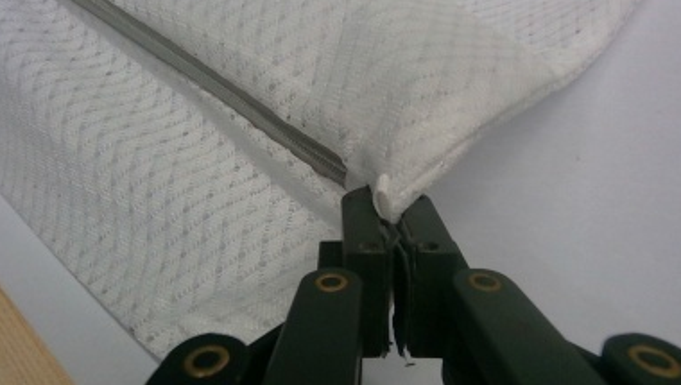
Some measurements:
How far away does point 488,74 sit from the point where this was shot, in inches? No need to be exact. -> 5
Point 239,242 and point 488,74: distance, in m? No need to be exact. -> 0.09
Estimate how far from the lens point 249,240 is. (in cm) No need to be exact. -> 13
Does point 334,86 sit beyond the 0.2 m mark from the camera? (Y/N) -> N
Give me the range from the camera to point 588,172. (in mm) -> 151
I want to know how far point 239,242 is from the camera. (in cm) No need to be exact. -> 13
